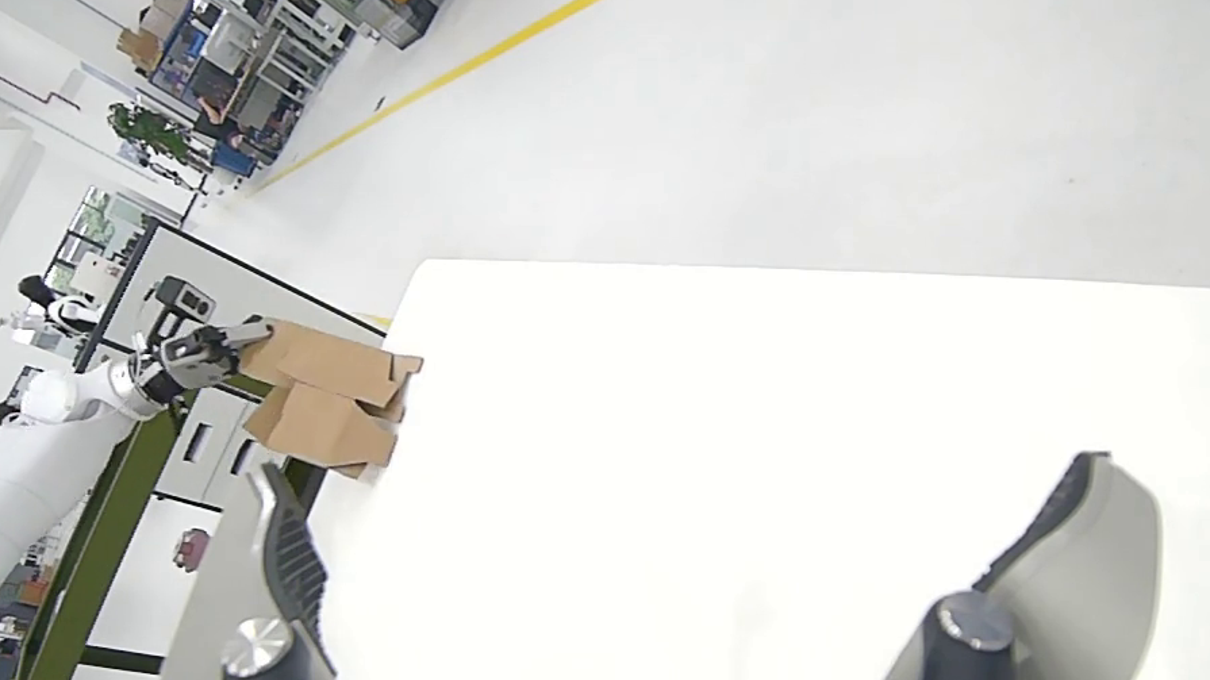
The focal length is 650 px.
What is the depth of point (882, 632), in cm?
27.9
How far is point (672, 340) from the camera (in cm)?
44.4
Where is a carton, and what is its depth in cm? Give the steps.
Location: (330, 406)
Opposite edges: (300, 459), (339, 337)
Span in the image = sqrt((339 - 300)^2 + (459 - 337)^2) = 128 px
Physical span ≈ 14.5 cm
Distance = focal length * physical span / span in the image = 650 * 14.5 / 128 = 73.6 cm
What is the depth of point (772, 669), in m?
0.312
